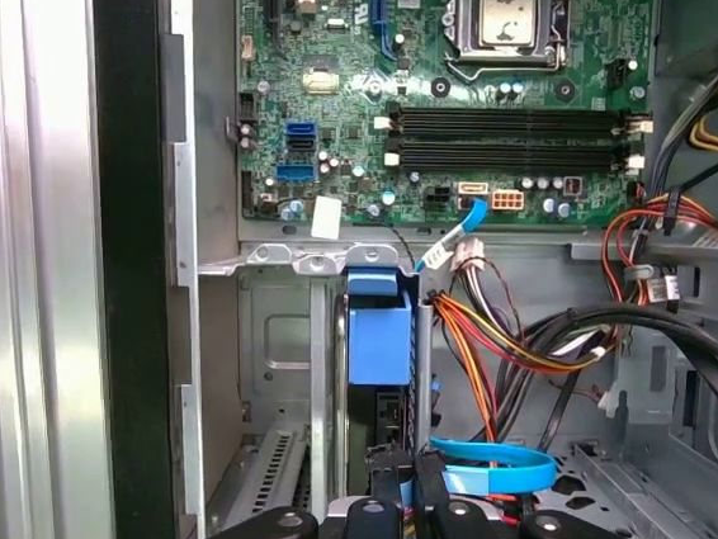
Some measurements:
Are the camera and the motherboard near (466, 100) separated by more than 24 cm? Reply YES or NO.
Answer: YES
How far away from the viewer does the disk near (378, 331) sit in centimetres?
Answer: 17.3 cm
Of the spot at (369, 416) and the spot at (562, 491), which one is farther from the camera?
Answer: the spot at (562, 491)
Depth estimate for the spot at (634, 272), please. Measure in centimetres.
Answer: 28.7 cm
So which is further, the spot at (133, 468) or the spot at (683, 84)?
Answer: the spot at (683, 84)
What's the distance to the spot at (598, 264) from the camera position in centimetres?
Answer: 32.5 cm
